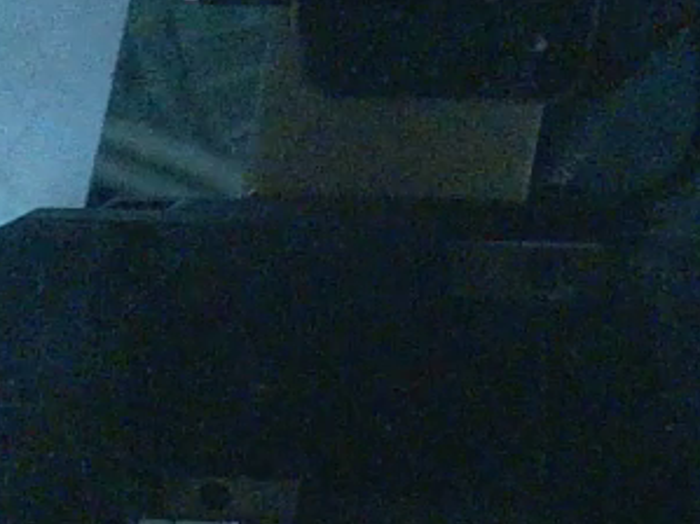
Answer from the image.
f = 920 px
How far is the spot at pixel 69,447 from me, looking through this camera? 7.6 cm
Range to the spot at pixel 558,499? 7.6 cm
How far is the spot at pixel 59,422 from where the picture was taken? 7.5 cm
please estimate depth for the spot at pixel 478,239 7.1 cm
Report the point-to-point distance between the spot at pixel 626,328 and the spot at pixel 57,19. 4.9 cm
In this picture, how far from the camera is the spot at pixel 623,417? 7.4 cm
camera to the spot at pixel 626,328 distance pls 7.3 cm
